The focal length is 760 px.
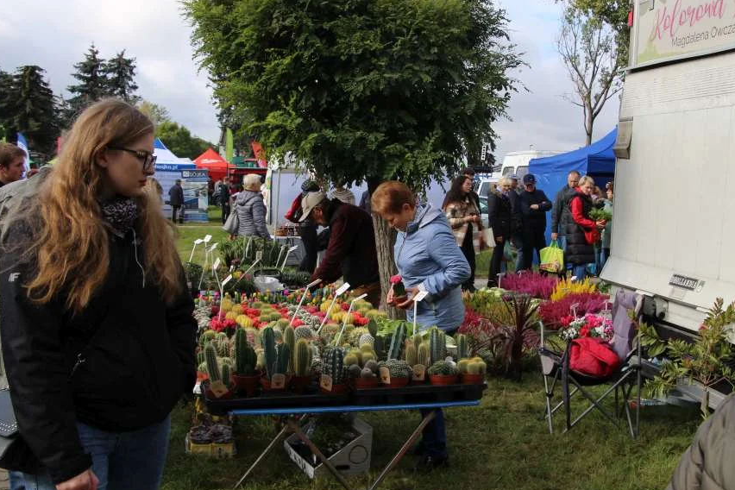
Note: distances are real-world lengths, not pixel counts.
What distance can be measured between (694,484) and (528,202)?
1009 cm

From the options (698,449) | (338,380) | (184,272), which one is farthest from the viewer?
(338,380)

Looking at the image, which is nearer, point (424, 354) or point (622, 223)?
point (424, 354)

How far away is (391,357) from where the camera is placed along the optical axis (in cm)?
371

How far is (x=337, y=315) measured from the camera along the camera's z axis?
4916 mm

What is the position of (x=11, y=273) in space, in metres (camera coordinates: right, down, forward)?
(-0.89, 0.07, 1.93)

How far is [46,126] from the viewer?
156ft

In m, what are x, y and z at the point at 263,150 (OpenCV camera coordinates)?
(-0.93, -0.84, 6.81)

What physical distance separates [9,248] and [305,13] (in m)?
4.45

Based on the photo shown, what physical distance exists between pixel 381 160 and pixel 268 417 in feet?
7.75

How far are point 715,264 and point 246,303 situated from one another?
124 inches

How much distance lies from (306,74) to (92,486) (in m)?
4.75

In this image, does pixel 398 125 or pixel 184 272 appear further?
pixel 398 125

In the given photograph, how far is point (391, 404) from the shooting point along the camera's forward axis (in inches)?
139

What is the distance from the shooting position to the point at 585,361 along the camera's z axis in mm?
5061

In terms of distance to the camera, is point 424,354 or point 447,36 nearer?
point 424,354

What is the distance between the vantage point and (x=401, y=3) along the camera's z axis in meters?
6.05

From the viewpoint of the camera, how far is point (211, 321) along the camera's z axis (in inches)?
184

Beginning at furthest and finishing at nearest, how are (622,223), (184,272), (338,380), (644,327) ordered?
(622,223)
(644,327)
(338,380)
(184,272)

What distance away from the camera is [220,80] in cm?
680

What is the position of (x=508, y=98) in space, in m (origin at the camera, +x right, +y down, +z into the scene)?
(1.25, -1.30, 6.71)

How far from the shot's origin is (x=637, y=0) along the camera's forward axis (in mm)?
5651

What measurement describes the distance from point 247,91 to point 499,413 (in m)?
3.33
